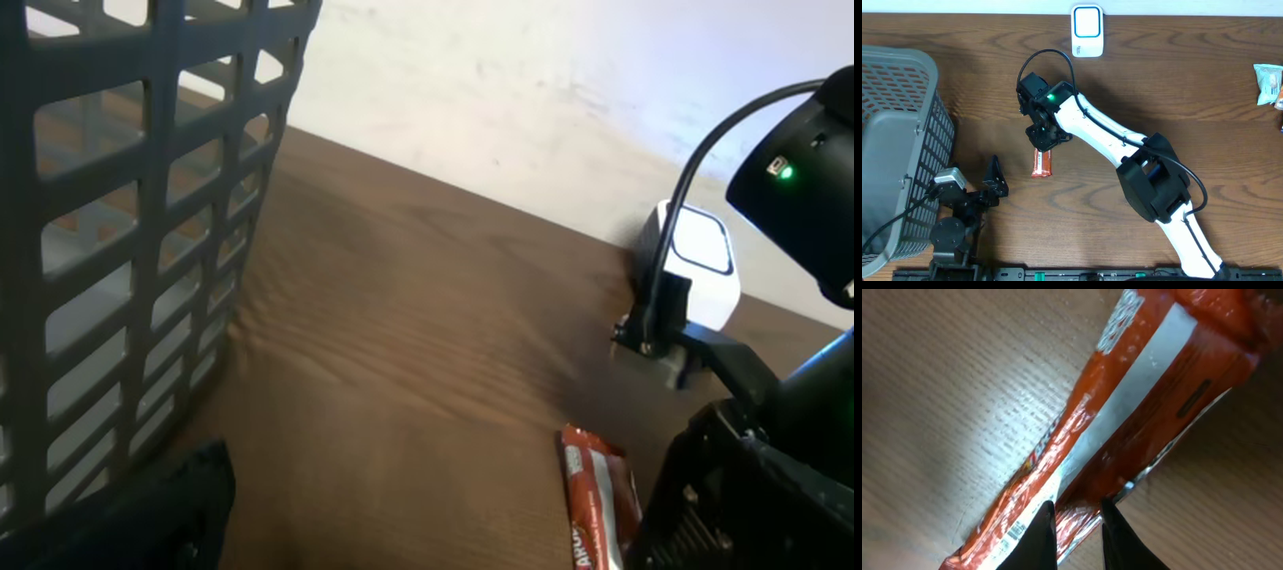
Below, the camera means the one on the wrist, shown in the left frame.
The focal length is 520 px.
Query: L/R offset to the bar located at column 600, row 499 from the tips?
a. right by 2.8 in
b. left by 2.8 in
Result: a
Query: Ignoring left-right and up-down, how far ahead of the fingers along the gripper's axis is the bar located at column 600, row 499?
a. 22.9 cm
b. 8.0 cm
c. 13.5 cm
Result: c
